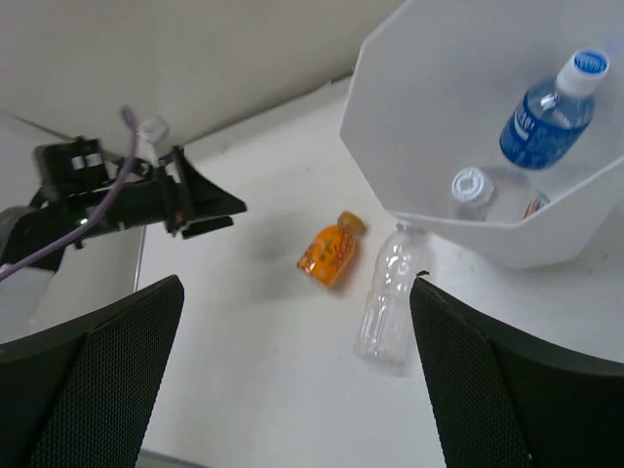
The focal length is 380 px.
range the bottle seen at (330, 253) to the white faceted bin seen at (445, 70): 292 mm
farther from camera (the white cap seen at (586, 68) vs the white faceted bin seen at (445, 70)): the white faceted bin
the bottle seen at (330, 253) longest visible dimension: 120 mm
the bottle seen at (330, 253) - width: 63 mm
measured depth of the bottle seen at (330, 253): 571 mm
